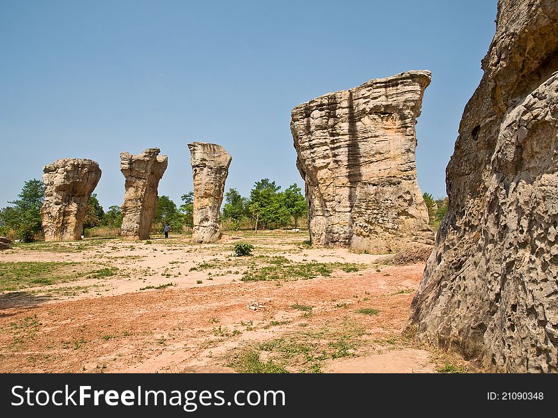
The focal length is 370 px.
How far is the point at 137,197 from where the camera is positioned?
99.6 ft

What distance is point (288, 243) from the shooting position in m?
23.9

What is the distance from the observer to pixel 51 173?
31.0 meters

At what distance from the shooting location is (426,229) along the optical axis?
1645 cm

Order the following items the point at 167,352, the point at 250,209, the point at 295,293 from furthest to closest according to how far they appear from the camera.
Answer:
the point at 250,209, the point at 295,293, the point at 167,352

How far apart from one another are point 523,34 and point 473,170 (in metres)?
1.64

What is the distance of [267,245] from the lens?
2245 cm

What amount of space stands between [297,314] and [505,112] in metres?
4.42

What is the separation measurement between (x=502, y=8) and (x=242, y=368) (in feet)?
16.3

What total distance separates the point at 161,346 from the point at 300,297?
140 inches

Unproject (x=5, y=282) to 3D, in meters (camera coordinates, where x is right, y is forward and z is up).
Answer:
(-7.68, 10.35, -2.06)

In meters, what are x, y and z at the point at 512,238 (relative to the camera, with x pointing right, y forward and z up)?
(2.11, 3.33, -0.27)

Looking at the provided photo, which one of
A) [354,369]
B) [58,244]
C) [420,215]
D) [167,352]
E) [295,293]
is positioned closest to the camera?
[354,369]

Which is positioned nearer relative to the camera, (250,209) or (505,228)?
(505,228)

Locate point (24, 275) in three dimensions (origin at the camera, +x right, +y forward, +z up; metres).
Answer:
(-7.88, 11.42, -2.07)

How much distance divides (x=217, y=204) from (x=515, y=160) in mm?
23824

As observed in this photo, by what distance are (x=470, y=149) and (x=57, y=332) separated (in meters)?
6.65

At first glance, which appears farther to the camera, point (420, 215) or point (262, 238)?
point (262, 238)

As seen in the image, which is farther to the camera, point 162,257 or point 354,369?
point 162,257

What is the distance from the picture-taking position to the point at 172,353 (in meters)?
4.69

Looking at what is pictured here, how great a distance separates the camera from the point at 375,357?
4.07 meters

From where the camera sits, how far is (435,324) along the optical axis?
437 centimetres

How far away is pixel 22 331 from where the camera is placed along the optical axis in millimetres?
5833
